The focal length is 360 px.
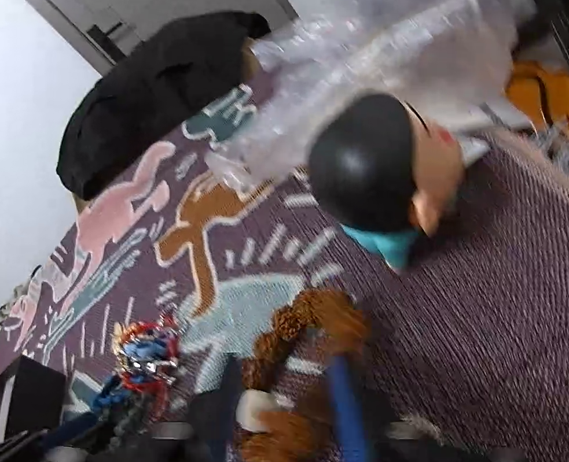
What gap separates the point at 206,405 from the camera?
3.29 inches

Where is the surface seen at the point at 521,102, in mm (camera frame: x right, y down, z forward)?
(165, -96, 199)

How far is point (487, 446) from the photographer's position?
10.3cm

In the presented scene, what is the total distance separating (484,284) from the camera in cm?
14.6

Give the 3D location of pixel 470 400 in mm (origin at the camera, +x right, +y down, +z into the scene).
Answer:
(77, 67, 119)

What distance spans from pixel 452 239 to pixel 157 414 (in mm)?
215

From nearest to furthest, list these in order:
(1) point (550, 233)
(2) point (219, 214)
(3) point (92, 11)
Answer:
(1) point (550, 233) → (2) point (219, 214) → (3) point (92, 11)

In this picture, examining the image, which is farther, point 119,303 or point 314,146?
point 119,303

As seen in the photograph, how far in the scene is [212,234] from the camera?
0.30 m

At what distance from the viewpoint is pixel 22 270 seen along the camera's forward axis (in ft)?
5.51

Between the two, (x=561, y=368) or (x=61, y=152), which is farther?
(x=61, y=152)

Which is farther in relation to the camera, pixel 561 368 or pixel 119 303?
pixel 119 303

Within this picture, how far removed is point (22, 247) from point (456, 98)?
2.14m

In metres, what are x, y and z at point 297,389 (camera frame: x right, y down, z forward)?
(0.007, 0.080, 0.168)

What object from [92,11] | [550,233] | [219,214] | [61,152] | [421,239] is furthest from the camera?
[92,11]

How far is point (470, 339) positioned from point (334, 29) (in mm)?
270

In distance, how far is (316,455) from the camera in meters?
0.14

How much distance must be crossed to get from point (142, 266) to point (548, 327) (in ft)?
1.12

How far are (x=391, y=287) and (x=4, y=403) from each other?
1.449ft

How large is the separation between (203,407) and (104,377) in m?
0.25

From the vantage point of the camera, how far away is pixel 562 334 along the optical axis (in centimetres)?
11.2

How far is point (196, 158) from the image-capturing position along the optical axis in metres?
0.42

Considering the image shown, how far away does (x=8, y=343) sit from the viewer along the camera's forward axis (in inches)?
19.69
